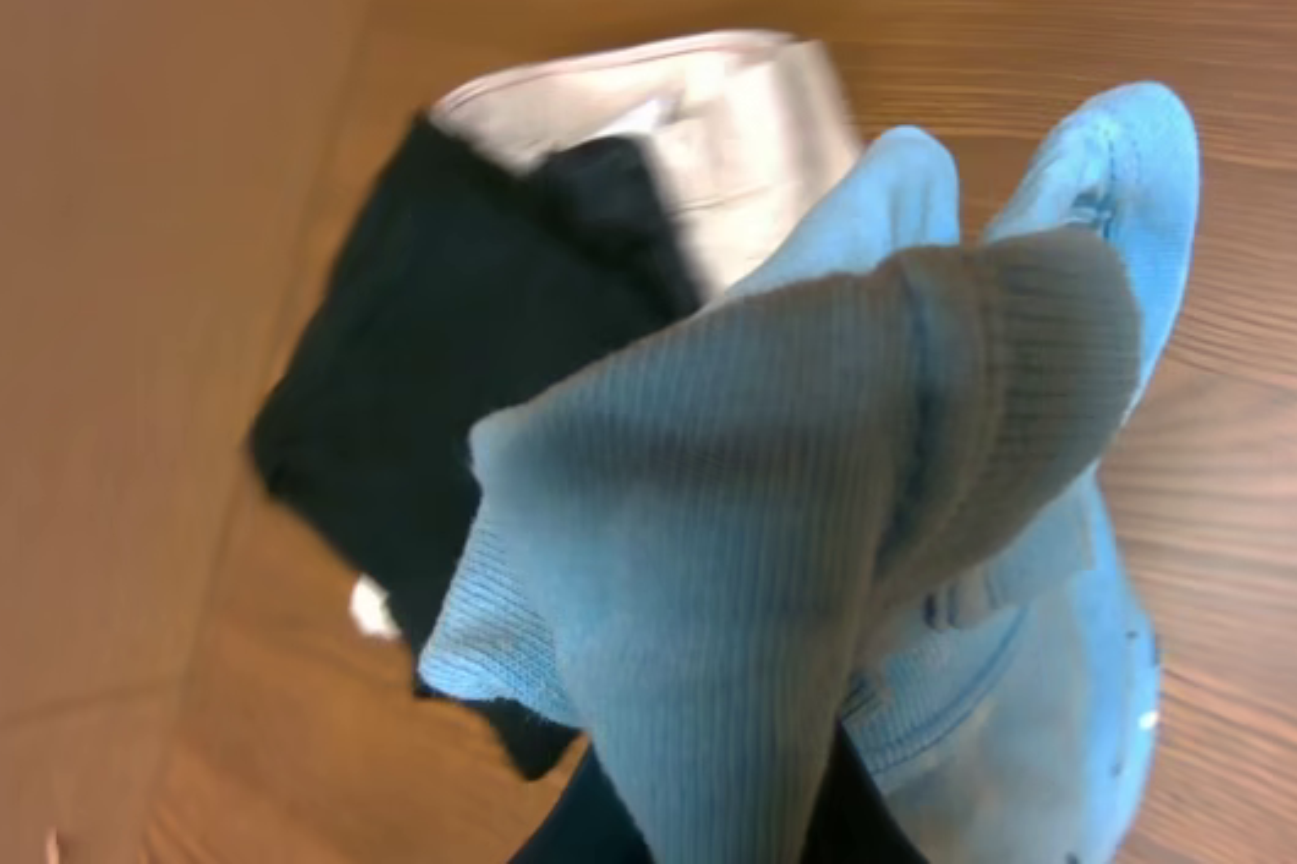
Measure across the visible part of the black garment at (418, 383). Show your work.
Physical span ≈ 20.9 cm
Opposite edges: (308, 519), (617, 139)
Span in pixels = √((617 − 308)² + (519 − 139)²) = 490 px
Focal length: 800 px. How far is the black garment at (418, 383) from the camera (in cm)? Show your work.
Depth = focal length × physical span / span in pixels = 800 × 20.9 / 490 = 34.1 cm
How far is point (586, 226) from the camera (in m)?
0.32
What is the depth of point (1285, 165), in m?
0.33
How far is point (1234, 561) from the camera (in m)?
0.32
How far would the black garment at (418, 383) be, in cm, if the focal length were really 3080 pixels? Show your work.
Depth = focal length × physical span / span in pixels = 3080 × 20.9 / 490 = 131.4 cm
